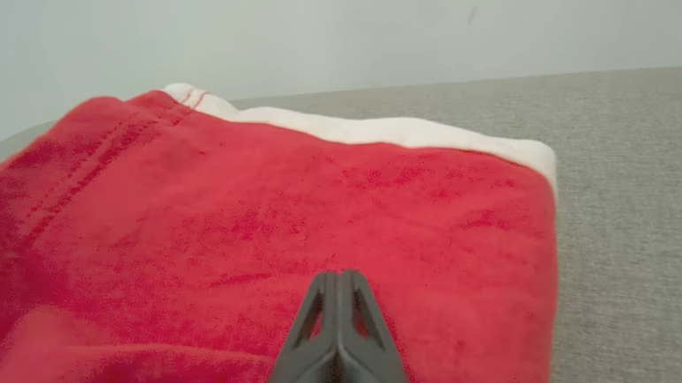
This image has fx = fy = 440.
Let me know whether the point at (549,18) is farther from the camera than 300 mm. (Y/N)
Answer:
Y
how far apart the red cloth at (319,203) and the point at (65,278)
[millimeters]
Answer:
88 mm
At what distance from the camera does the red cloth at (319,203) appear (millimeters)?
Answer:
148 mm
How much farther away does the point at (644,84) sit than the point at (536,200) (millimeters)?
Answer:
118 mm
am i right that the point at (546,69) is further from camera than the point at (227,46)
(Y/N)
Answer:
N
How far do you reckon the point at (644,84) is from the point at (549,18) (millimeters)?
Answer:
235 mm
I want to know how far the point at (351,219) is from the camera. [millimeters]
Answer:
140 mm
